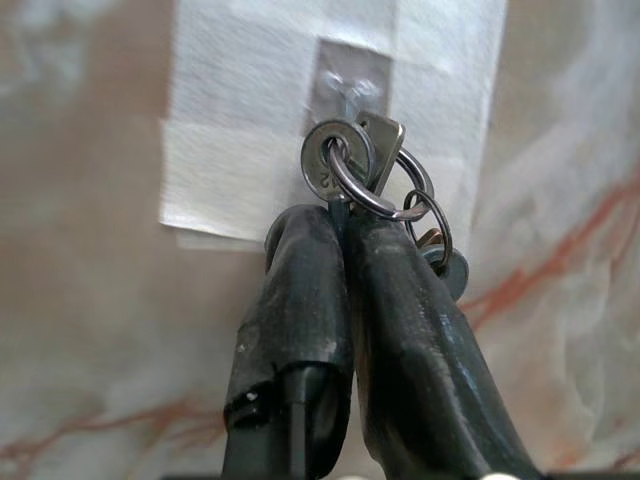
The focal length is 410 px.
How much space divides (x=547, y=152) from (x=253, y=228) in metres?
0.098

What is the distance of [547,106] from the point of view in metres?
0.125

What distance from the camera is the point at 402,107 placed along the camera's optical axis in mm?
110

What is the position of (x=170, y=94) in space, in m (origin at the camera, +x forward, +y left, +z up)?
(0.097, 0.035, 0.034)

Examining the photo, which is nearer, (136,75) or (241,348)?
(241,348)

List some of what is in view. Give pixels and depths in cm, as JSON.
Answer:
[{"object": "small metal hook", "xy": [345, 89], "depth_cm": 10.5}]

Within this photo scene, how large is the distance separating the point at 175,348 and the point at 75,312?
0.092 ft

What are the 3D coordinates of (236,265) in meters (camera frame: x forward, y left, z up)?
(0.113, 0.022, -0.009)

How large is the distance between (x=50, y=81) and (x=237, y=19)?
45 mm

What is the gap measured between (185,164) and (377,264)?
0.189ft

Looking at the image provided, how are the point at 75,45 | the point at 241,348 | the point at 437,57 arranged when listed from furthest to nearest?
the point at 437,57 → the point at 75,45 → the point at 241,348

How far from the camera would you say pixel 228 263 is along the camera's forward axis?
0.368ft

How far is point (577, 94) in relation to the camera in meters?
0.127

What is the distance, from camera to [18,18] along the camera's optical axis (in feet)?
0.284

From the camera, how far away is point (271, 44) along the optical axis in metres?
0.099

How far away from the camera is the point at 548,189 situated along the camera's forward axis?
13.5 centimetres

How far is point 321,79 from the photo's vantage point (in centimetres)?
10.3

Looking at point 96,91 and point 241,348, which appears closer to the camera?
point 241,348
